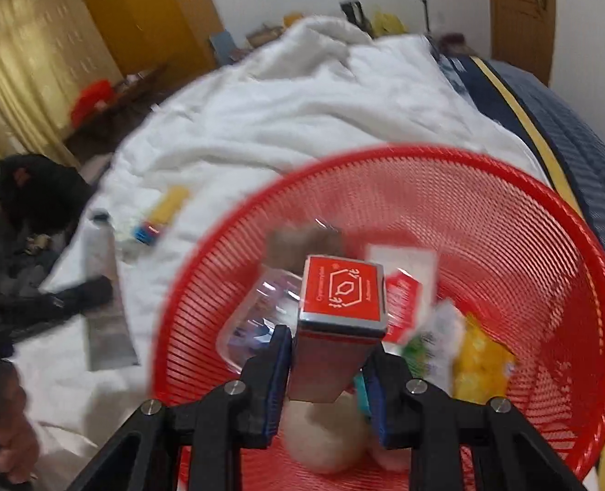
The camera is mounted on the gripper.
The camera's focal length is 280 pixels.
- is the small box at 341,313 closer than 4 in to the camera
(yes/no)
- yes
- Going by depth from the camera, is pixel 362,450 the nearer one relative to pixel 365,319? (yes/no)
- no
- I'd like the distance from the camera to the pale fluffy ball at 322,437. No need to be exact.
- 6 in
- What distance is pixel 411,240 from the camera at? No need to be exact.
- 11 in
